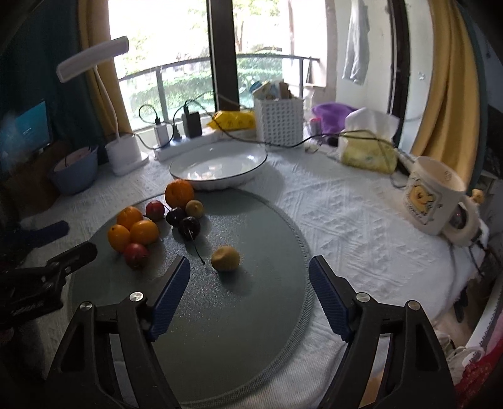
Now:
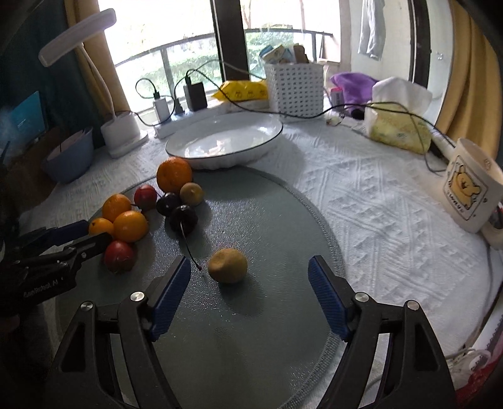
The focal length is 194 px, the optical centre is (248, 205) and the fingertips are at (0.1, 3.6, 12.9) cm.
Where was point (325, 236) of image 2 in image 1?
[298, 239]
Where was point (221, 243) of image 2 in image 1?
[219, 245]
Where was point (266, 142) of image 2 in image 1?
[253, 169]
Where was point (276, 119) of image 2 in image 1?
[262, 148]
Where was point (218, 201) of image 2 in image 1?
[214, 215]
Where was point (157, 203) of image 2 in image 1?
[166, 215]
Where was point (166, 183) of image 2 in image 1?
[174, 199]
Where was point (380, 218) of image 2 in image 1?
[343, 226]
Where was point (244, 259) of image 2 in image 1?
[238, 254]
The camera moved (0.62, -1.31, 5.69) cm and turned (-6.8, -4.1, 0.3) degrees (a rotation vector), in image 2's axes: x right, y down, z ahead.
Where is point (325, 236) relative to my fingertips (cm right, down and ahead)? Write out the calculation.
Match in image 1: (298, 239)
Lens distortion: small
Without the rotation = (298, 239) rotated by (6.8, 4.1, -0.3) degrees = (312, 216)
Parallax in y = 216 − 236 = -20 px
Pixels from centre = 216 − 205 = 11 px
Depth = (focal length × move down − pixels from centre × move ahead) / parallax = (194 × (-1.31) − 11 × 5.69) / (-20) = (-254.14 − 62.59) / (-20) = -316.73 / (-20) = 15.8 cm
Right of the camera ≈ 6.7 cm
Down from the camera ≈ 2.7 cm
From the fingertips = (right, down, depth) − fingertips = (6.7, 2.7, 15.8) − (0.1, 3.6, 12.9) = (6.6, -0.9, 2.9) cm
If I closed now, would that point be between the fingertips? no
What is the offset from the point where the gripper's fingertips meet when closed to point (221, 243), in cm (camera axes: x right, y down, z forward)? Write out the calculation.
Match in image 1: (219, 245)
Lens distortion: small
Without the rotation = (219, 245) rotated by (6.8, 4.1, -0.3) degrees = (234, 221)
Parallax in y = 221 − 243 = -22 px
Pixels from centre = 221 − 205 = 16 px
Depth = (focal length × move down − pixels from centre × move ahead) / parallax = (194 × (-1.31) − 16 × 5.69) / (-22) = (-254.14 − 91.04) / (-22) = -345.18 / (-22) = 15.7 cm
Right of the camera = (x − centre x) × depth / focal length = (221 − 248) × 15.7 / 194 = -2.2 cm
Down from the camera = (y − centre y) × depth / focal length = (243 − 205) × 15.7 / 194 = 3.1 cm
From the fingertips = (right, down, depth) − fingertips = (-2.2, 3.1, 15.7) − (0.1, 3.6, 12.9) = (-2.3, -0.5, 2.8) cm
If I closed now, would that point be between the fingertips? no
